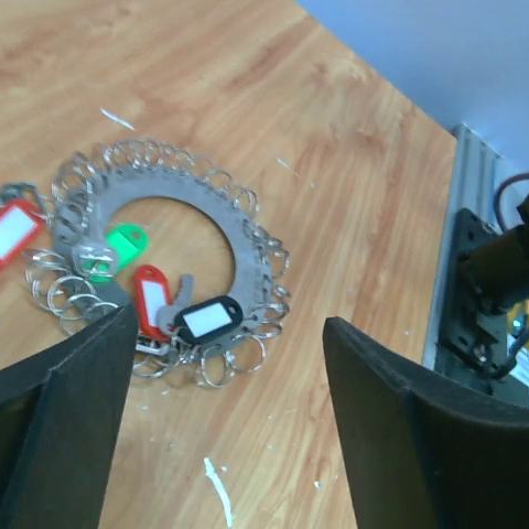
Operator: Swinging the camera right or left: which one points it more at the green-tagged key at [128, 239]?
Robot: Left.
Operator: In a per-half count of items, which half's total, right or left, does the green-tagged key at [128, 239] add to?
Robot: Left.
